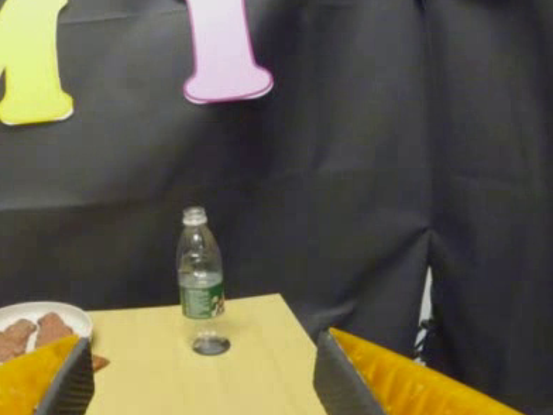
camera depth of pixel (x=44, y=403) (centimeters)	9.6
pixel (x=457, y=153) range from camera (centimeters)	85.3
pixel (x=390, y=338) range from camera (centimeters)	105.4
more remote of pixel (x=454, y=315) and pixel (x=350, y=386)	pixel (x=454, y=315)
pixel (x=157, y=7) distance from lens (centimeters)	73.6
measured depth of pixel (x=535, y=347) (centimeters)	70.1
